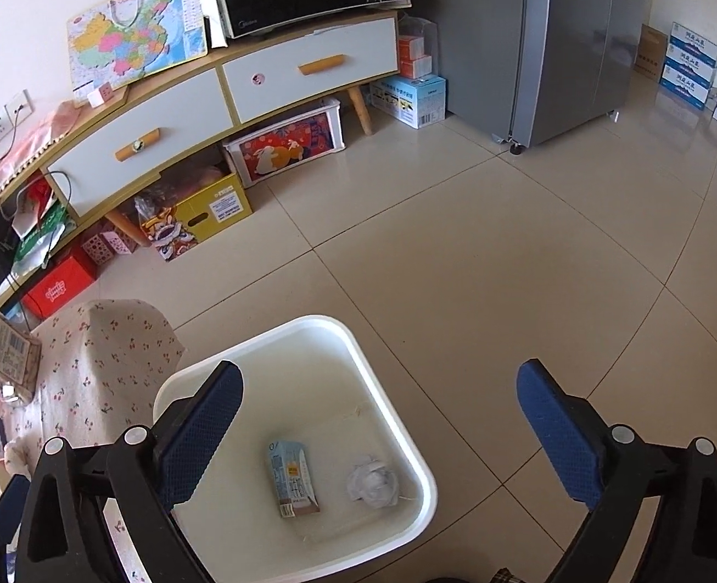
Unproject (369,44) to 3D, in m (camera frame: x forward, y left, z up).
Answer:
(0.715, -0.018, 0.641)

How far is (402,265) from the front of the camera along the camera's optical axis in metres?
0.681

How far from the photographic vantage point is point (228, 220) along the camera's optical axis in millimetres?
801

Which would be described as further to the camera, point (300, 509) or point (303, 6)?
point (303, 6)

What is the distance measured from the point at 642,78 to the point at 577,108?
1.600m

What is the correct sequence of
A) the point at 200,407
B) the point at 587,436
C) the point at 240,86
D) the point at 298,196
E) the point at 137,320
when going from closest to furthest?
the point at 587,436, the point at 200,407, the point at 137,320, the point at 240,86, the point at 298,196

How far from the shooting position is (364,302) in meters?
0.642

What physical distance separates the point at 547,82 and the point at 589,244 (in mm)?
429

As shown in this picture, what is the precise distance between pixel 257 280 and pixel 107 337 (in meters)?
0.404

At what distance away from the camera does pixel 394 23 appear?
69.0 centimetres

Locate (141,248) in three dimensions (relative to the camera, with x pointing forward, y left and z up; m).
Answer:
(0.827, 0.627, 0.112)

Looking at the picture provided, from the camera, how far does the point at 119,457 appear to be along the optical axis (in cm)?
5.8

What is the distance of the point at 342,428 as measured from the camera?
1.610ft

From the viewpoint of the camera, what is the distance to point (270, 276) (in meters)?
0.709

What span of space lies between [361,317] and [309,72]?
0.604m

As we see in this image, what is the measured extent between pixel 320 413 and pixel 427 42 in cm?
103.4

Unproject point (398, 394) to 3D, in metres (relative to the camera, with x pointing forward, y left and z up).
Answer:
(0.534, -0.063, -0.169)

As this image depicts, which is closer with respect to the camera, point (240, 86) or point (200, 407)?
point (200, 407)

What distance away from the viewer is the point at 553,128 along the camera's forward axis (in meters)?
0.792

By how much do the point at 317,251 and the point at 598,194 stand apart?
2.502 feet

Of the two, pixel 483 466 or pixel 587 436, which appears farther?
pixel 483 466

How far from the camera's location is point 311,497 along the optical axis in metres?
0.427

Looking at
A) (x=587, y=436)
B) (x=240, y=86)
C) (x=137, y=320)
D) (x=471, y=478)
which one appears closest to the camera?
(x=587, y=436)
